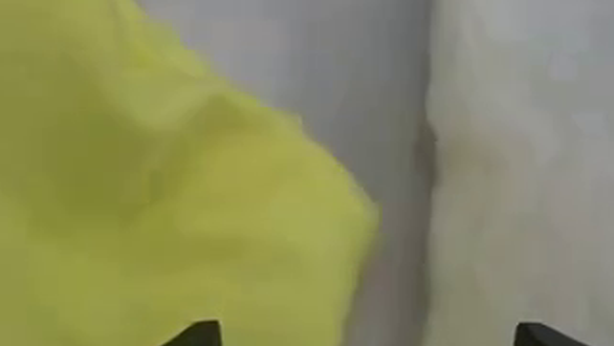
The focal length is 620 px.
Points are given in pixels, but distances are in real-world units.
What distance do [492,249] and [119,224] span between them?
0.121m

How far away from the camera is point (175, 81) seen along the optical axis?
0.145 metres

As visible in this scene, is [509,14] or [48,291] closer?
[48,291]

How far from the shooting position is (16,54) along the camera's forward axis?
5.33 inches

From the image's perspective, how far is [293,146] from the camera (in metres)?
0.158

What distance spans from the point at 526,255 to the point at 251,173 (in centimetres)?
10.5

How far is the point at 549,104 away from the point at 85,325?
0.586ft

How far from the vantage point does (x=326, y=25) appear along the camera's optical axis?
230 millimetres

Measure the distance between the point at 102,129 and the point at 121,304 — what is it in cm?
4.0

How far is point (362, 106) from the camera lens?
8.63 inches

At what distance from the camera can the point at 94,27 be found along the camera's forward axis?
0.453ft

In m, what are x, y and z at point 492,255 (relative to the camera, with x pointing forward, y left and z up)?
(0.202, -0.061, -0.027)

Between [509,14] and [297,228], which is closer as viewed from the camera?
[297,228]

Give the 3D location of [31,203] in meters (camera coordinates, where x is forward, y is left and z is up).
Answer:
(0.142, 0.063, -0.007)

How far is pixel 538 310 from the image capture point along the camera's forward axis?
198mm

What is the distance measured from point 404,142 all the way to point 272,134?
0.074 m

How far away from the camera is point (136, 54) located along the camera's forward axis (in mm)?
145

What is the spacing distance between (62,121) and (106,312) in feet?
0.143

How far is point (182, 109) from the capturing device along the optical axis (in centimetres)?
14.1

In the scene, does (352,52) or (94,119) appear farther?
(352,52)

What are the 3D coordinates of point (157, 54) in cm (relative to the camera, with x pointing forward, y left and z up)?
(14.9, 3.5, 2.7)
